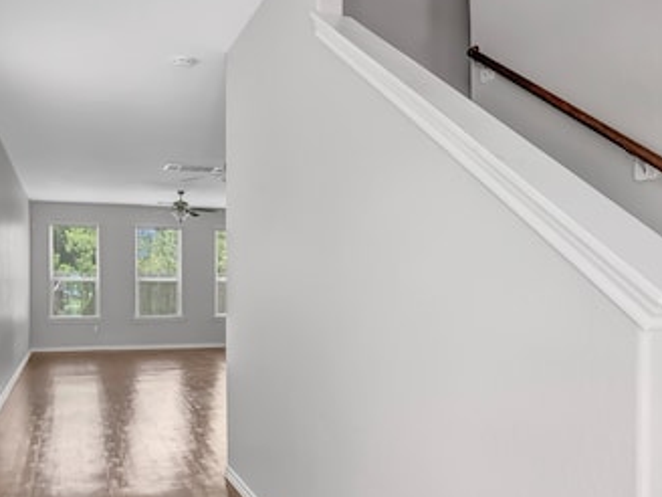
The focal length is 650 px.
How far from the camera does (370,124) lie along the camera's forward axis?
2162 mm

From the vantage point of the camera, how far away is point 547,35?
2.91 meters

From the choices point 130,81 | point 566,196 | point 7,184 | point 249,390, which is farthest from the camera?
point 7,184

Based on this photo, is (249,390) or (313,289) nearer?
(313,289)

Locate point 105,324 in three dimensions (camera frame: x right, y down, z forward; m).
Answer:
(-3.94, 1.32, 10.90)

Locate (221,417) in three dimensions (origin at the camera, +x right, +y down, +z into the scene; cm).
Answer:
(-96, 147, 551)

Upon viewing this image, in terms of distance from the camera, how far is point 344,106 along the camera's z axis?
2.35 m

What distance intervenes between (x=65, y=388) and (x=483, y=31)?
5.69 m

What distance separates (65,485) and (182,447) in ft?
3.46

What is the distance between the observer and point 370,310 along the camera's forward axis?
216 cm

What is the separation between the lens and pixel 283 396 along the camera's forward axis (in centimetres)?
291

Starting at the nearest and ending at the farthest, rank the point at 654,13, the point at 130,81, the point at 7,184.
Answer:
the point at 654,13, the point at 130,81, the point at 7,184

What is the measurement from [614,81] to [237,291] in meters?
2.10

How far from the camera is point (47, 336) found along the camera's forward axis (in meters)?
10.5

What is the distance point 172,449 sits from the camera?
4.41 metres

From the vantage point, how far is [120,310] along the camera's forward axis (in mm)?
10997

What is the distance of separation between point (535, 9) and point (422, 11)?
2.32 ft

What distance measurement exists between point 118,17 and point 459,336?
2587mm

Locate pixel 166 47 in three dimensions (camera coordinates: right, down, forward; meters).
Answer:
(-0.97, -1.17, 3.76)

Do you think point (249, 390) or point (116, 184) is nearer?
point (249, 390)

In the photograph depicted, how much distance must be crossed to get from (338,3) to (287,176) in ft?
2.42

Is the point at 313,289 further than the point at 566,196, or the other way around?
the point at 313,289

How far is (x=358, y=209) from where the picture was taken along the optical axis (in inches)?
88.5
